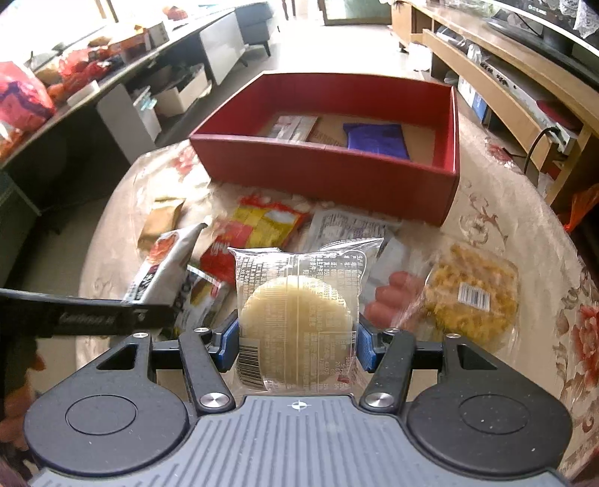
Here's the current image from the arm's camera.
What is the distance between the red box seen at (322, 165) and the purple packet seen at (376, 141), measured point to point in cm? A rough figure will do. Approximately 11 centimeters
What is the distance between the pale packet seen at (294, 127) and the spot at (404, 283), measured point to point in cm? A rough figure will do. Approximately 25 centimeters
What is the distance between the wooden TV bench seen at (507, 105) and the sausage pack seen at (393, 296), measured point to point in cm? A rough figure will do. Approximately 42 centimeters
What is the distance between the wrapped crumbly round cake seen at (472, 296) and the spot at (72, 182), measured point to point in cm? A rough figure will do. Approximately 92 centimeters
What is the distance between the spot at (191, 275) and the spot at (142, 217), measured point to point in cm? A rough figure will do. Approximately 16 centimeters
